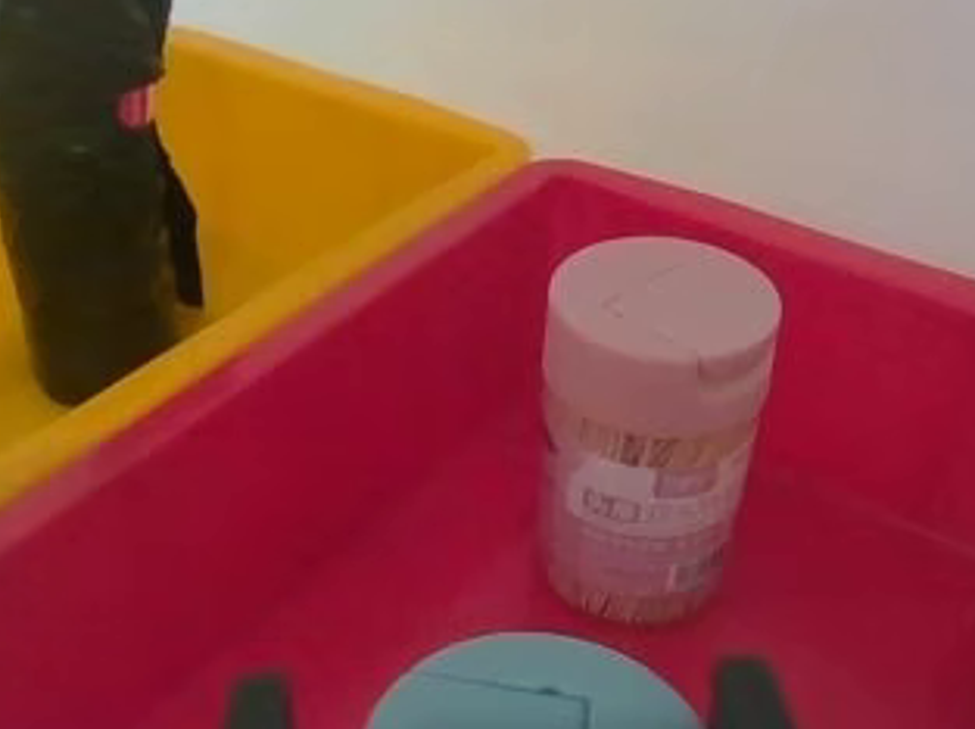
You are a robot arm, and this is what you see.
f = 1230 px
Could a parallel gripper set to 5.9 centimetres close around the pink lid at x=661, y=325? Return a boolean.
true
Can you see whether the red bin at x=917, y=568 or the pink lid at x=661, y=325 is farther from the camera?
The red bin, I'd say.
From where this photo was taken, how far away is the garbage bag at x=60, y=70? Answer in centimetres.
29.5 centimetres, roughly.
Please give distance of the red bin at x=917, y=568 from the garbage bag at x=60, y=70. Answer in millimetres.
It comes to 245 millimetres.
